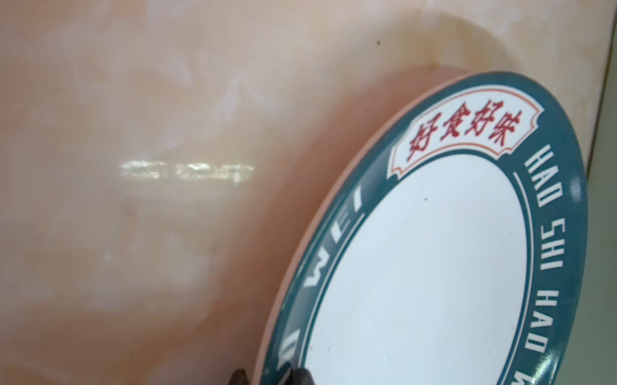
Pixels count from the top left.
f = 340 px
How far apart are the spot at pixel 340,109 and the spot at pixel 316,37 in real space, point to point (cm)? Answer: 2.0 cm
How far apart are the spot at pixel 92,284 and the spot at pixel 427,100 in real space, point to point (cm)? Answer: 9.6 cm
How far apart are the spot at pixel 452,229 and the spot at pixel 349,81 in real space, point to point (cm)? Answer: 7.1 cm
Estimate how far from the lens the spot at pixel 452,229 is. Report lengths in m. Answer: 0.138 m
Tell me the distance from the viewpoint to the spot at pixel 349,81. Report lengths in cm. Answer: 10.3 cm
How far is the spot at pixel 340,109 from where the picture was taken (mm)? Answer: 103 mm
